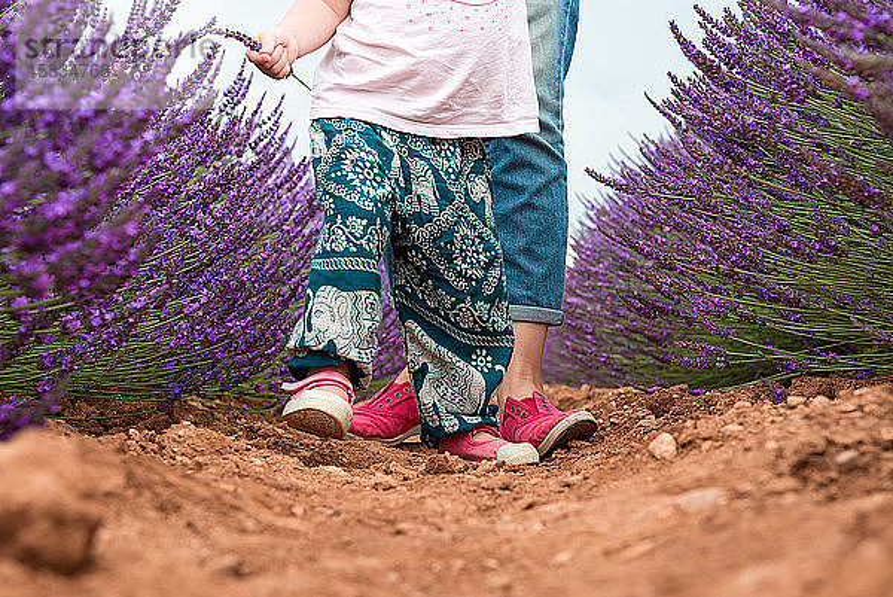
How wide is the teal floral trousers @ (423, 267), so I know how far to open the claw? 0.26 m
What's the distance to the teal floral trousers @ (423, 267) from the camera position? 1.78 m
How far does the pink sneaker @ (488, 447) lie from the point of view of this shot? 1.74 m
